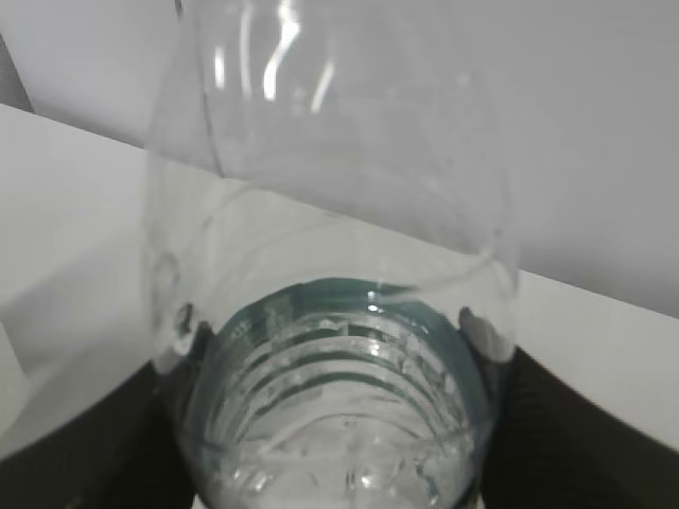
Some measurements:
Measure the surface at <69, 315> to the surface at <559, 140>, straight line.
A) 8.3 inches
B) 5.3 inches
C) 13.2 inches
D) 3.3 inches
C) 13.2 inches
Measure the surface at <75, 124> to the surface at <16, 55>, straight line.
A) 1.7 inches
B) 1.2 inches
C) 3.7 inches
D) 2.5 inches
C) 3.7 inches
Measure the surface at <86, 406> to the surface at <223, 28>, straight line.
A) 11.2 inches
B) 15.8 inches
A) 11.2 inches
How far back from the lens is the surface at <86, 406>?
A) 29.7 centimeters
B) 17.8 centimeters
A) 29.7 centimeters
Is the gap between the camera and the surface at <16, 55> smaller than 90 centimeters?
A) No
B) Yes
B) Yes
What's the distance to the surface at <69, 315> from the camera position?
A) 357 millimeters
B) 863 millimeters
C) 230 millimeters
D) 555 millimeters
A) 357 millimeters
